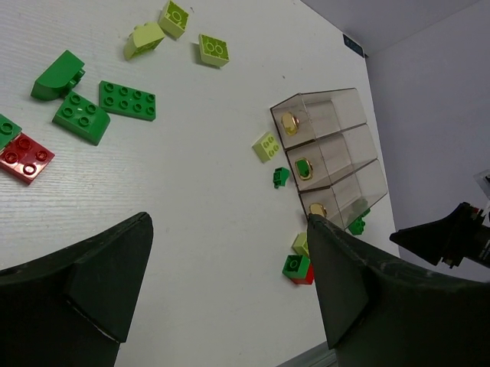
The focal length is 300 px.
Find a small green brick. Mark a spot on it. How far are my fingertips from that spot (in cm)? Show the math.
Where the fingertips would meet: pixel (228, 220), depth: about 14.9 cm
Small green brick: pixel (213, 49), depth: about 43.1 cm
Forward = object depth - fingertip depth = 43.1 - 14.9 = 28.2 cm
Right of the fingertips: about -3.2 cm
Down from the fingertips: about -21.4 cm
Total distance = sqrt(forward^2 + right^2 + down^2) = sqrt(28.2^2 + (-3.2)^2 + (-21.4)^2) = 35.5 cm
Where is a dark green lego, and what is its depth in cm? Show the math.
Position in the image: (65, 72)
Opposite edges: (39, 99), (79, 59)
Size in pixels = sqrt((79 - 39)^2 + (99 - 59)^2) = 57 px
Physical size: about 5.4 cm
Distance from the camera = focal length * physical size / size in pixels = 300 * 5.4 / 57 = 28.4 cm
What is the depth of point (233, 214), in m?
0.43
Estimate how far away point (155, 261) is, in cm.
33.9
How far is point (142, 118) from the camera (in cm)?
35.7
